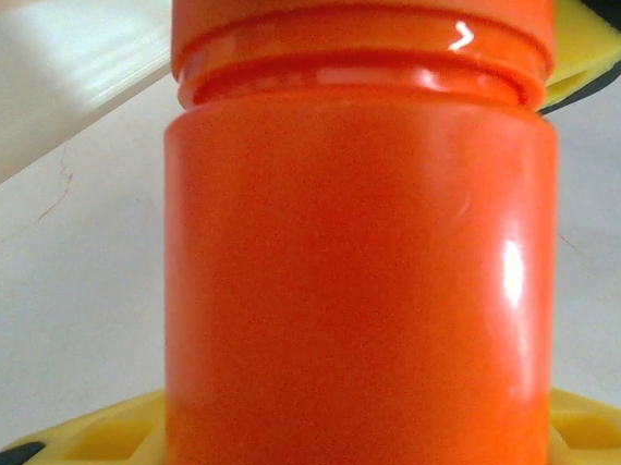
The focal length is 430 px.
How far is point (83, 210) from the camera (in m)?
0.370
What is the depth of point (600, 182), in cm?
40.1
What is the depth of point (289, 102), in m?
0.048
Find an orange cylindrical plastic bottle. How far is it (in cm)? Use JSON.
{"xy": [361, 154], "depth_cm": 4.7}
